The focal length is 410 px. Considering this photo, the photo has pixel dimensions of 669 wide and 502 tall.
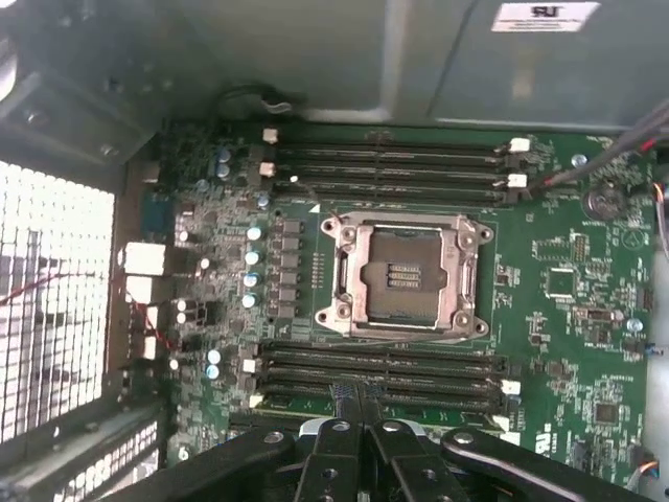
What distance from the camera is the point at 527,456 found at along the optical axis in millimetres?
88

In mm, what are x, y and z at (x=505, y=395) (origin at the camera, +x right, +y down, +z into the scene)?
(97, 79, 230)

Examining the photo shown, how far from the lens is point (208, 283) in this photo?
0.857 feet

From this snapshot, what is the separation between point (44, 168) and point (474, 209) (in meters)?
0.222

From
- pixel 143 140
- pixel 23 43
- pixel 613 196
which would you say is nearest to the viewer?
pixel 23 43

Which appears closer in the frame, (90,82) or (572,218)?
(90,82)

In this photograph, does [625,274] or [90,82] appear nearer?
[90,82]

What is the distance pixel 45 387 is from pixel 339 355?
149 millimetres

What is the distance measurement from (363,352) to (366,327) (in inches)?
0.59

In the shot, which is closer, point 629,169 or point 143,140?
point 143,140

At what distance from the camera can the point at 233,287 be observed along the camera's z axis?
260 mm

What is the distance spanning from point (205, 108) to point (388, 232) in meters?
0.133

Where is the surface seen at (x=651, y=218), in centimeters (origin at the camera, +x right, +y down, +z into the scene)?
(18.7, -2.2, 23.9)

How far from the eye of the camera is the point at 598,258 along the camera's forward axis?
0.789 ft

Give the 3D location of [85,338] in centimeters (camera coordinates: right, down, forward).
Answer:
(-12.9, 4.3, 21.2)

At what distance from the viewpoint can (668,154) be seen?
24.4 centimetres

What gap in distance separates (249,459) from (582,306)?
226 mm

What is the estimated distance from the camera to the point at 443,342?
9.66 inches

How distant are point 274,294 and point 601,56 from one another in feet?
0.659

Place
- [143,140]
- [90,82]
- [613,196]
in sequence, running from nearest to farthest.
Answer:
[90,82]
[143,140]
[613,196]

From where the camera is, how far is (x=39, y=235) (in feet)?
0.588

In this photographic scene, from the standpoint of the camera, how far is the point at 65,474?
0.571 ft

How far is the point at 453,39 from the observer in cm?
16.1
